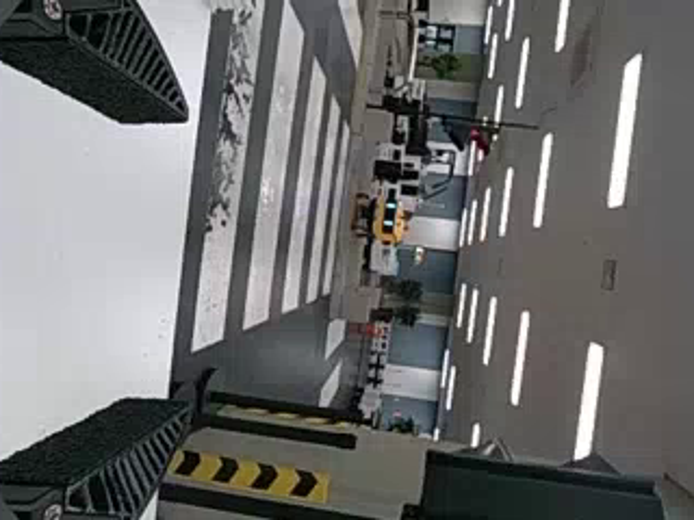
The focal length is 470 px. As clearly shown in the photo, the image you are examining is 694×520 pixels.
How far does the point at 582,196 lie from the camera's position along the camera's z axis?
4.647 metres

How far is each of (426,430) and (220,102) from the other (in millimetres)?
12213

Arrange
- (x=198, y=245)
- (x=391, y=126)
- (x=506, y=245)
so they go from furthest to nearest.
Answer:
(x=506, y=245), (x=391, y=126), (x=198, y=245)

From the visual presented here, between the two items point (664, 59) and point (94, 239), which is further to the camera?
point (664, 59)

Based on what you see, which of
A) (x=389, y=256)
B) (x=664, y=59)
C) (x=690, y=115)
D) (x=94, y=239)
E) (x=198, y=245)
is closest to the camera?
(x=94, y=239)

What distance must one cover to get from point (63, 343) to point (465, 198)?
503.98 inches

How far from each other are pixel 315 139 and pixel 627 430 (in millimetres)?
3478

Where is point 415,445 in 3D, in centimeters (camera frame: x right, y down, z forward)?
(40.3, 109.0, 275.1)

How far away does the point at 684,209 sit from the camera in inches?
112.24

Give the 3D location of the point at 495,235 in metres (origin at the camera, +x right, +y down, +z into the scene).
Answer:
(2.866, -0.482, 8.965)

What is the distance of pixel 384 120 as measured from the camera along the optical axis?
6595 millimetres

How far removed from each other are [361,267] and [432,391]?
6090 millimetres

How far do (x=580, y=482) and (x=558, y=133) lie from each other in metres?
5.306

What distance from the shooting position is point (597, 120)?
14.827ft

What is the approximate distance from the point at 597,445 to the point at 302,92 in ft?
11.966

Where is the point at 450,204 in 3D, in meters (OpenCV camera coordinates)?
(2.828, -1.517, 12.802)

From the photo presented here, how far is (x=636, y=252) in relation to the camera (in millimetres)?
3397

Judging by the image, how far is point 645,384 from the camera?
3028 millimetres

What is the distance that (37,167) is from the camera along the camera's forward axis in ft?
1.194

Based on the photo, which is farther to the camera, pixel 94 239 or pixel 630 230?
pixel 630 230

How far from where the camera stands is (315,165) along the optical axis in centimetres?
459.5

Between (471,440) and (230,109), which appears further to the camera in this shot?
(471,440)

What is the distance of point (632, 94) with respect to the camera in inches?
147.87
